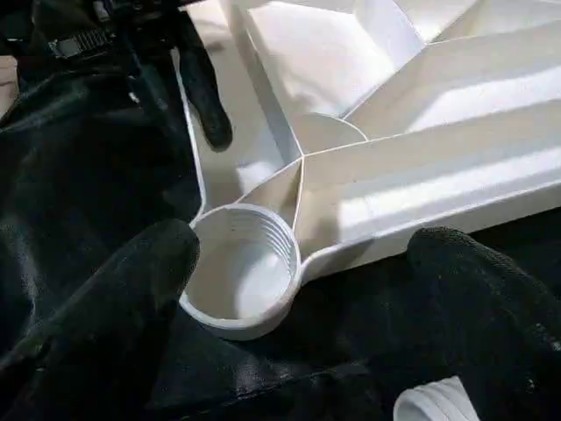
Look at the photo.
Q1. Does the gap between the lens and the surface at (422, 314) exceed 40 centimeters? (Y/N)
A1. N.

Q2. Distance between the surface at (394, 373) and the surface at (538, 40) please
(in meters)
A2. 0.272 meters or so.

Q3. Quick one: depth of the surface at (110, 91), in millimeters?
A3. I'd estimate 220 millimeters.

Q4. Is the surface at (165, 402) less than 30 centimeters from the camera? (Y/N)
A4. Y.

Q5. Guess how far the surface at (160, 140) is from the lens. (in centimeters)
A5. Its depth is about 20.1 centimeters.

